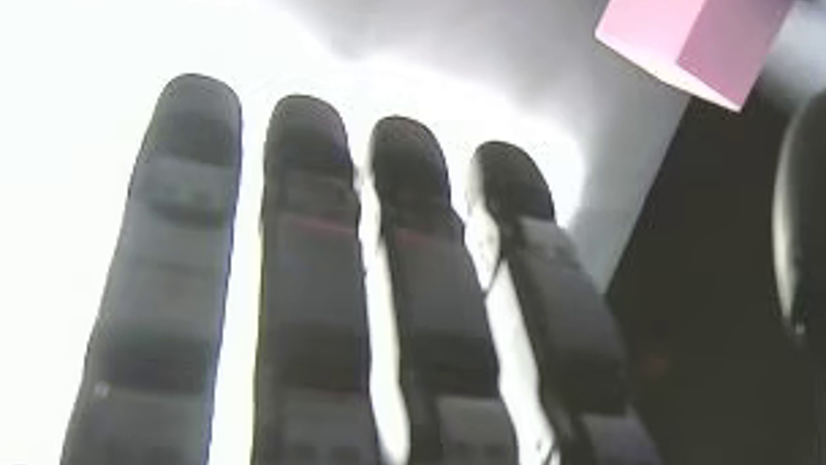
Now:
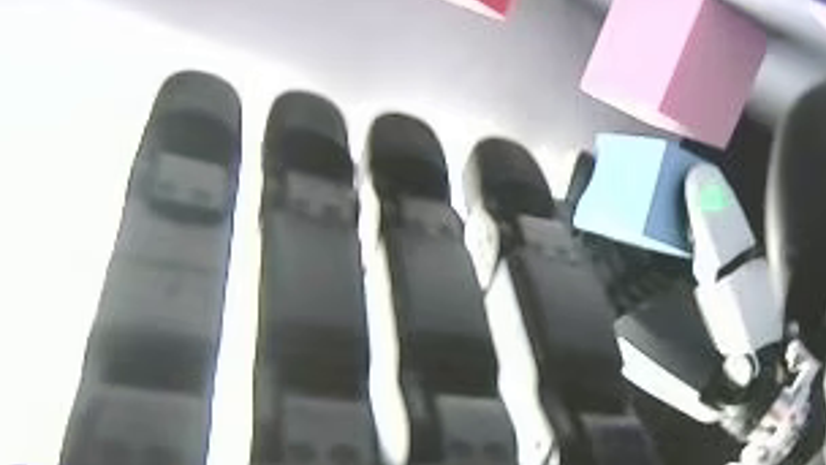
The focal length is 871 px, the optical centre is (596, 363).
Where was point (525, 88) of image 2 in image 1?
[537, 39]
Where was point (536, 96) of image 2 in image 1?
[548, 49]
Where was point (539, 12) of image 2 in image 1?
out of view
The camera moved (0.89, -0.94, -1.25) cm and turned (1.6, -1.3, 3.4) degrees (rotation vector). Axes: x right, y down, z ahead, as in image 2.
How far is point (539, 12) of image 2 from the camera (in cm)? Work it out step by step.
Same point in image 1: out of view, so can't triangulate
Depth: about 56.5 cm
